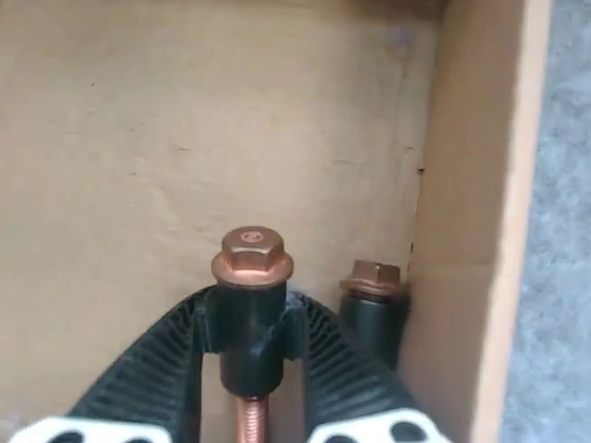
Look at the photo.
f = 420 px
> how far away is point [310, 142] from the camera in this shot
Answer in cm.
It's roughly 16.4 centimetres from the lens.
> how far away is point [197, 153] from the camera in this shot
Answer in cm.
It's roughly 16.9 centimetres from the lens.
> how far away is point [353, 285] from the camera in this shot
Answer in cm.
It's roughly 13.5 centimetres from the lens.
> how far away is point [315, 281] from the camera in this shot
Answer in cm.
It's roughly 15.6 centimetres from the lens.
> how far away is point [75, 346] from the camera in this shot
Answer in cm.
It's roughly 16.3 centimetres from the lens.
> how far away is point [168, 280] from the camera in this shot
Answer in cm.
It's roughly 16.3 centimetres from the lens.
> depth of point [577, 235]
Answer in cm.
Looks like 14.7 centimetres.
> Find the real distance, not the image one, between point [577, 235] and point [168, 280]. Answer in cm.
Straight line: 15.0 centimetres.
